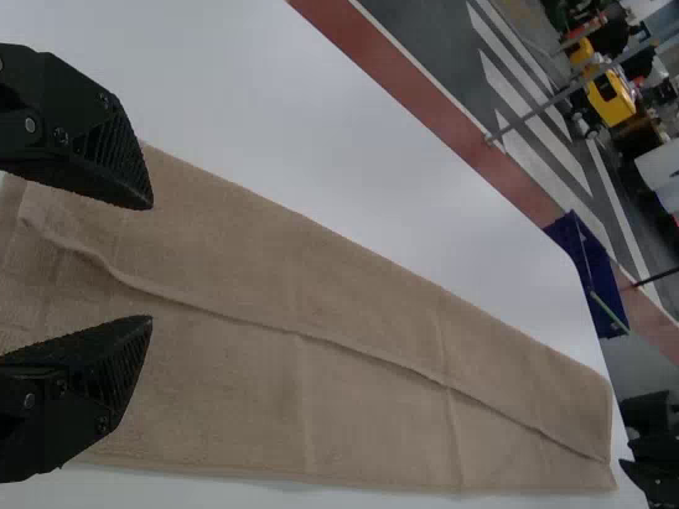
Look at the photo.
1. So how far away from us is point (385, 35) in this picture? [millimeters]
About 3187 millimeters.
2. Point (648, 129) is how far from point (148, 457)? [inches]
Roughly 394 inches.
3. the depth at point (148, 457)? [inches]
I'd estimate 10 inches.
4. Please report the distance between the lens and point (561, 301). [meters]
0.86 meters, roughly.
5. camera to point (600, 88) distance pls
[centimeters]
The camera is 658 centimeters from point (600, 88).
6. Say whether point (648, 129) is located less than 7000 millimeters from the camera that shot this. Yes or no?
no
